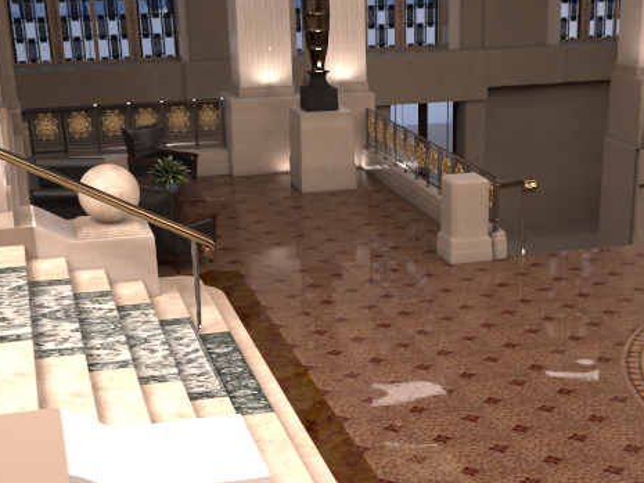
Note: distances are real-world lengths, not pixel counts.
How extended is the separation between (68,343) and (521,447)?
303cm

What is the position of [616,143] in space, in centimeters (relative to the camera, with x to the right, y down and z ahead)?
(441, -145, 1850)

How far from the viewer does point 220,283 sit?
38.8 feet

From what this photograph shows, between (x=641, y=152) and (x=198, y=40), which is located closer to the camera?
(x=641, y=152)

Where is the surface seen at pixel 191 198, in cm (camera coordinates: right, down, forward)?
(-138, -43, 1336)

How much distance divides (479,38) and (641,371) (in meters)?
16.0

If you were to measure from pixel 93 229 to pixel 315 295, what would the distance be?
214cm

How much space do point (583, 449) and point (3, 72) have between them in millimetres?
10511

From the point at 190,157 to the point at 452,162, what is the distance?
11.9 ft

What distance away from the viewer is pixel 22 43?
75.8 feet

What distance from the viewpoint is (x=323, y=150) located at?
1552cm

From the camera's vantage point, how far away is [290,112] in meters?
15.9

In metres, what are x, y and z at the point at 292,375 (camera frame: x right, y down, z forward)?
(-0.22, 1.02, 9.32)

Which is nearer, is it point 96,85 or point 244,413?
point 244,413

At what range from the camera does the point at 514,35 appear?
2454 centimetres

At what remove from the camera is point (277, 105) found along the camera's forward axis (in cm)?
1662

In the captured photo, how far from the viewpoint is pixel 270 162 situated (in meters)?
16.8

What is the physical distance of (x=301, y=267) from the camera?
12253 mm

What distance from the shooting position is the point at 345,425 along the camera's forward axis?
27.4 feet

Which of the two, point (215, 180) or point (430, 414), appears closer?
point (430, 414)

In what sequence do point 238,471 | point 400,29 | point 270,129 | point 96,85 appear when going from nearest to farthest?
point 238,471 → point 270,129 → point 96,85 → point 400,29

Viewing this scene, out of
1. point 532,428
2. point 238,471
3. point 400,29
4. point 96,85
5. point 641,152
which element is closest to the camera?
point 238,471

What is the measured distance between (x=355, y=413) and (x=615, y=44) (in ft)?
58.8
